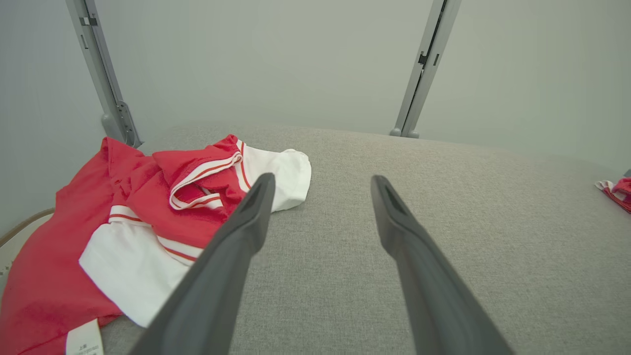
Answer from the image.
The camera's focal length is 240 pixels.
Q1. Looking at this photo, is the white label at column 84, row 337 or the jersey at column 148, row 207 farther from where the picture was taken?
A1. The jersey

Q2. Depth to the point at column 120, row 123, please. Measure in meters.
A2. 0.765 metres

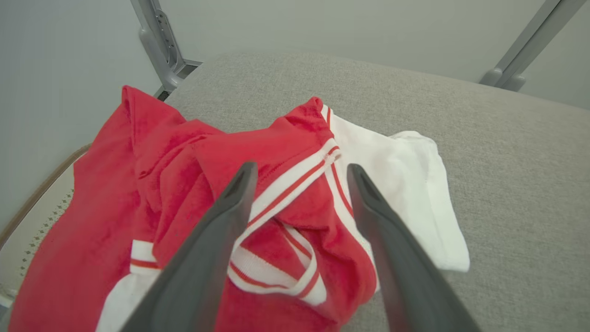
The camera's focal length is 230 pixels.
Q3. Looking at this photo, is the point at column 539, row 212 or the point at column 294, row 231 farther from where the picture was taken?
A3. The point at column 539, row 212

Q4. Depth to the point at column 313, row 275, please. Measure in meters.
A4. 0.113 metres

